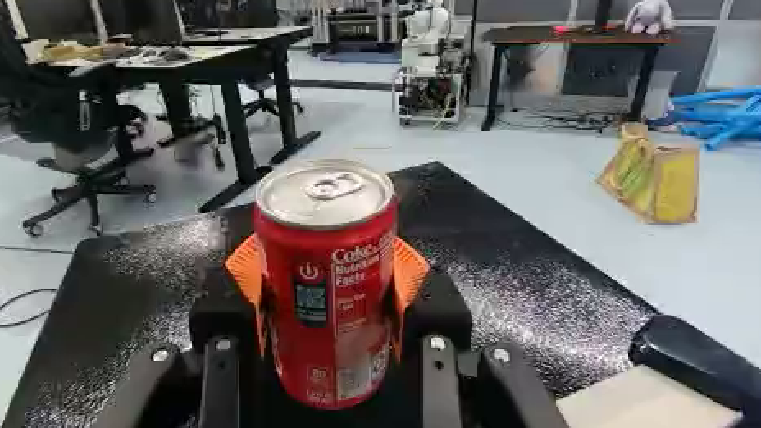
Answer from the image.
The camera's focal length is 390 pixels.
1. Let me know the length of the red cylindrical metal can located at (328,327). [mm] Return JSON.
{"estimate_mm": 114}
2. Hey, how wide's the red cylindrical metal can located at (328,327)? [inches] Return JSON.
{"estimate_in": 2.0}
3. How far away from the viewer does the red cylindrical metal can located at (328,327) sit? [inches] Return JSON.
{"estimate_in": 6.3}
